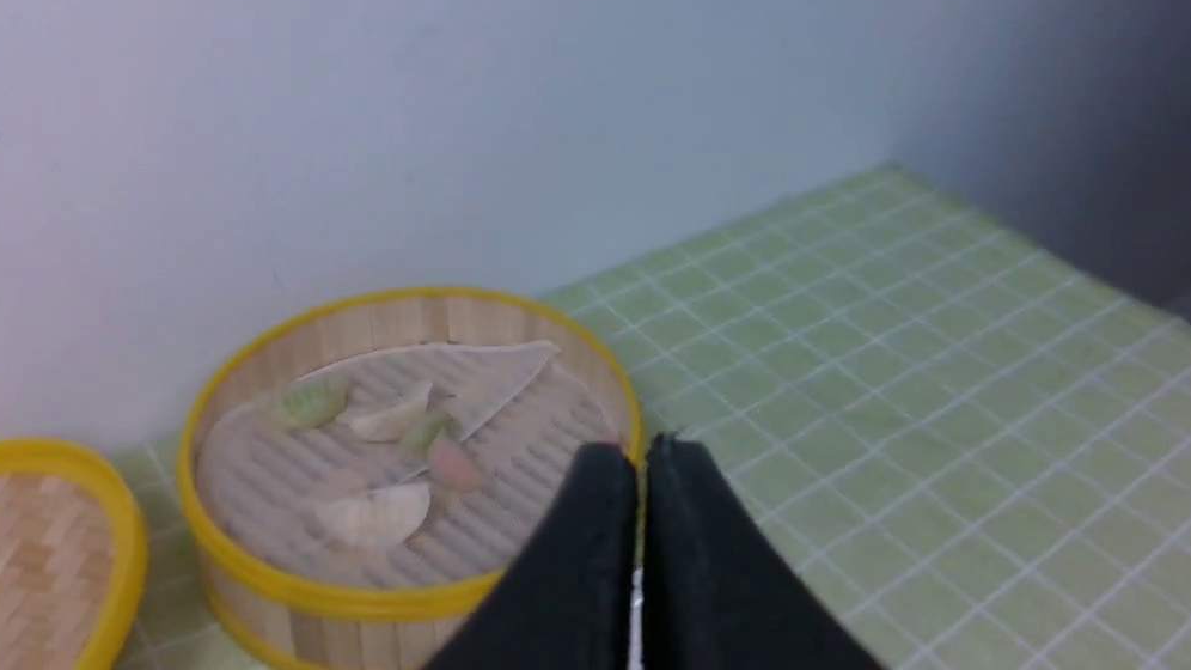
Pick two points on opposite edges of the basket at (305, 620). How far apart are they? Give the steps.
True size ≈ 26.3 cm
Opposite edges: (217, 616), (541, 306)
Size in the image = √((541 − 217)² + (616 − 306)²) = 448 px
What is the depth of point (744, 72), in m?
0.854
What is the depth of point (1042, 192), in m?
1.275
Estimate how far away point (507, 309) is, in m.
0.714
